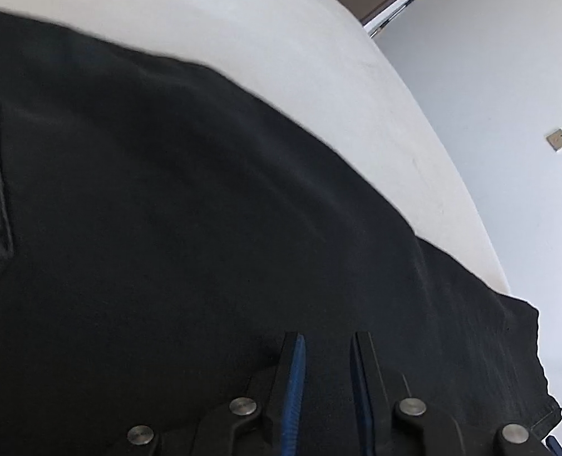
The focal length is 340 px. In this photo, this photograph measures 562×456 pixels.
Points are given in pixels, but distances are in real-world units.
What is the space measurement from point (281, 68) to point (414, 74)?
1.937 meters

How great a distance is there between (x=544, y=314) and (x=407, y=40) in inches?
78.88

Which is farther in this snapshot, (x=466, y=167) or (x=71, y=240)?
(x=466, y=167)

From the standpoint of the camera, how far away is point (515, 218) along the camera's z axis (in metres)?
1.096

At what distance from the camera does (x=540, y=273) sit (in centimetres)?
95.1

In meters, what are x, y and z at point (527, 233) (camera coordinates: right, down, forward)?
(0.910, 0.007, 1.034)

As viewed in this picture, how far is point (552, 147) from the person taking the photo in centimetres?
101.8

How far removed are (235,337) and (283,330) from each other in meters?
0.021

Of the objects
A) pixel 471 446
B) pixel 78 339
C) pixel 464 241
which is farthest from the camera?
pixel 464 241

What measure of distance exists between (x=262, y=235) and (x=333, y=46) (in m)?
0.484

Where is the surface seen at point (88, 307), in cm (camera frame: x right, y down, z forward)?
(-5.6, 2.2, 8.6)

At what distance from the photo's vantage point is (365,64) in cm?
60.4

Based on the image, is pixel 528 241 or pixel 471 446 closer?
pixel 471 446

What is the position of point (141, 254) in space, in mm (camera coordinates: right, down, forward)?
(-46, 8, 105)

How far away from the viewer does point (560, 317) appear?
2.741 ft

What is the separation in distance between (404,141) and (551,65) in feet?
4.589

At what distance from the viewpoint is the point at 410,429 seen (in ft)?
0.208

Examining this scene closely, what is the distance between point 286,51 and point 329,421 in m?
0.348

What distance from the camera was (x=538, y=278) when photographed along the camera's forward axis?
0.949 metres

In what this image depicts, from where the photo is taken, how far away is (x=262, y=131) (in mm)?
174

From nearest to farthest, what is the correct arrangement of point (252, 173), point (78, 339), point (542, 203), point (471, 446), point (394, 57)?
point (471, 446)
point (78, 339)
point (252, 173)
point (542, 203)
point (394, 57)

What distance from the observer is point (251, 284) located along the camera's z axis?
0.414ft
